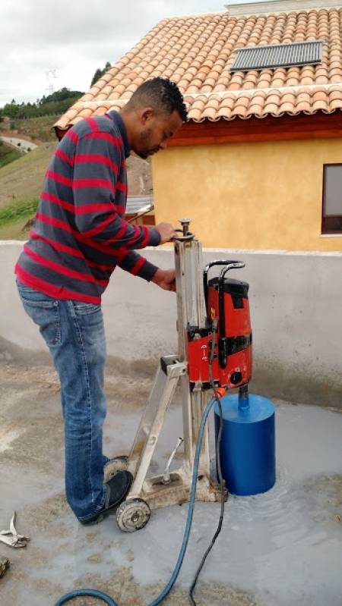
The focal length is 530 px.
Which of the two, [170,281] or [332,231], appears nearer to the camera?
[170,281]

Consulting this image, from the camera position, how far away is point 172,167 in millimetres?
9211

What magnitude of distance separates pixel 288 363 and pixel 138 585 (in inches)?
74.0

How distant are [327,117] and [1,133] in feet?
150

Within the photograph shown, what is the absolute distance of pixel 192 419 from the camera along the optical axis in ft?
8.41

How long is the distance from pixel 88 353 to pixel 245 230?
7.19 m

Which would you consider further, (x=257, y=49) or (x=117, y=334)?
(x=257, y=49)

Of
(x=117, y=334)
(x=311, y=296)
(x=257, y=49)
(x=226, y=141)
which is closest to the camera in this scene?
(x=311, y=296)

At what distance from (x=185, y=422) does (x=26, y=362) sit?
7.59ft

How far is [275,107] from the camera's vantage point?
8.30 m

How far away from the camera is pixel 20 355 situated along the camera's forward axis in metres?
4.50

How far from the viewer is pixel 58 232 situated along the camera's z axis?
2.19 metres

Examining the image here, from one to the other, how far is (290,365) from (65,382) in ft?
6.01

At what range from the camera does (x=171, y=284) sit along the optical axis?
8.50ft

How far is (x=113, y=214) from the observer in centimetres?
206

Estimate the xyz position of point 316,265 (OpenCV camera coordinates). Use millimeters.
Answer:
(935, -244, 3387)

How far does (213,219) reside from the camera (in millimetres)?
9242

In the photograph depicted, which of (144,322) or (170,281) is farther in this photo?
(144,322)

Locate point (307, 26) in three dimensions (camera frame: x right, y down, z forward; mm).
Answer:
(2991, -6065, 11562)

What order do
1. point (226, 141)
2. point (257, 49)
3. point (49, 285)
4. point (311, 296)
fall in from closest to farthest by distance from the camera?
1. point (49, 285)
2. point (311, 296)
3. point (226, 141)
4. point (257, 49)

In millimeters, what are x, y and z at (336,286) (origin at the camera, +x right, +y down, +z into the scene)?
(1060, -107, 3383)

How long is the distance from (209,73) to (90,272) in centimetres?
905

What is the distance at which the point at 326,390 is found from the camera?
3.60 meters
